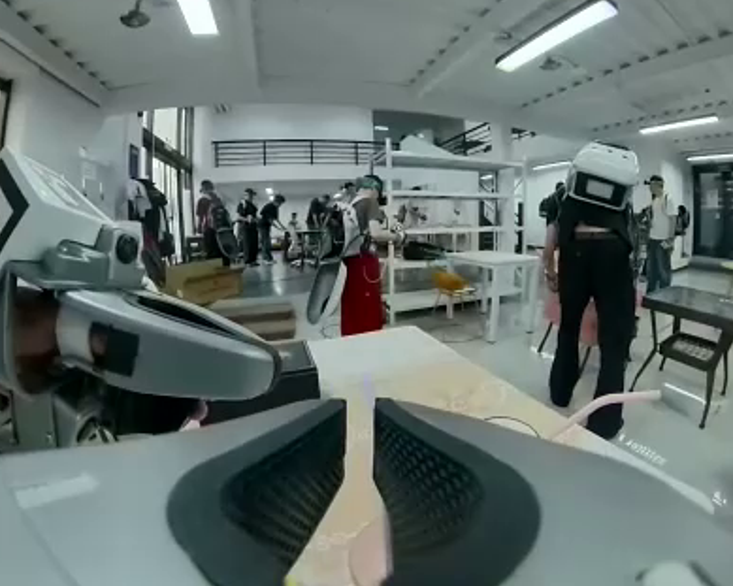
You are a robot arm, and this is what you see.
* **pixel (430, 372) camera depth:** 0.6 m
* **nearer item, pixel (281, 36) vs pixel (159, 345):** pixel (159, 345)
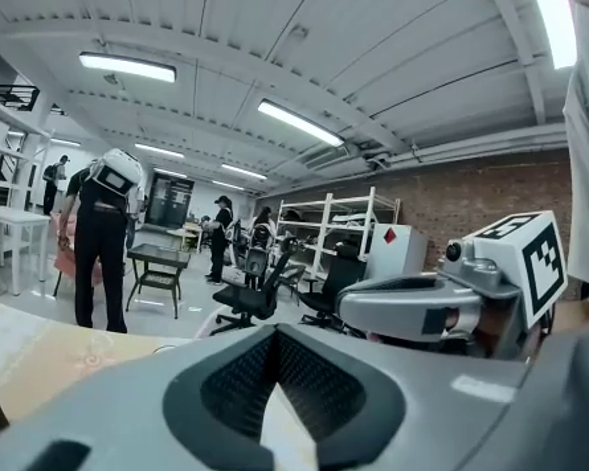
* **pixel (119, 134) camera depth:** 3.7 m
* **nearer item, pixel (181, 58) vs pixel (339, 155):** pixel (181, 58)
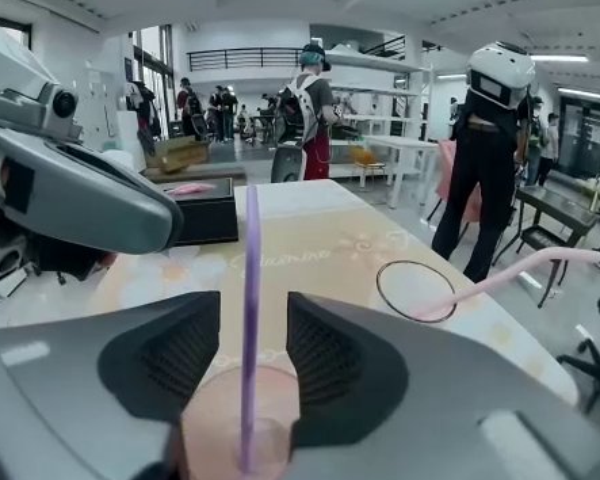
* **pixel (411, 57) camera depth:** 2.6 m
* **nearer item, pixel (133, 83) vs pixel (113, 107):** pixel (113, 107)
